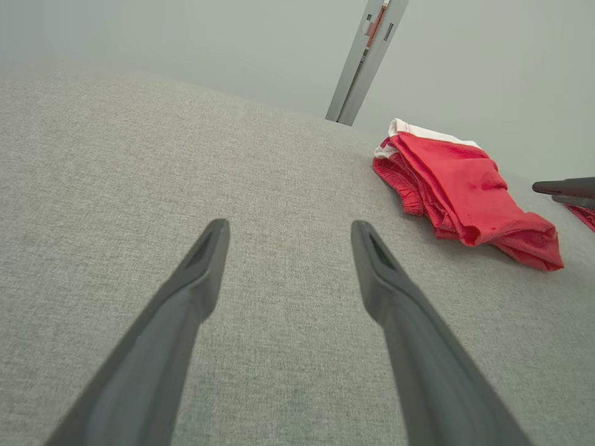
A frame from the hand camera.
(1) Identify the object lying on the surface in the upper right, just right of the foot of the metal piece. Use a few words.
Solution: folded red and white cloth
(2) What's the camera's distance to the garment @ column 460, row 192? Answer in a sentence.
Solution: The distance from the camera to the garment @ column 460, row 192 is 11.3 inches.
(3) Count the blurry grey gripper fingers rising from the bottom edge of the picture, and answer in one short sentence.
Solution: There are two gripper fingers.
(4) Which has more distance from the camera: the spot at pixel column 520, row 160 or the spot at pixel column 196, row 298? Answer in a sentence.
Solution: Checking the spot at pixel column 196, row 298 against the spot at pixel column 520, row 160, the farther from the camera turns out to be the spot at pixel column 520, row 160.
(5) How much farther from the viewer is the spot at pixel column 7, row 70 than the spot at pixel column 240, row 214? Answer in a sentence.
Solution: The spot at pixel column 7, row 70 is farther from the camera than the spot at pixel column 240, row 214 by 3.0 inches.
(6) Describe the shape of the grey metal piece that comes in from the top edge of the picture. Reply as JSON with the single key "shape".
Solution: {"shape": "long straight bar"}
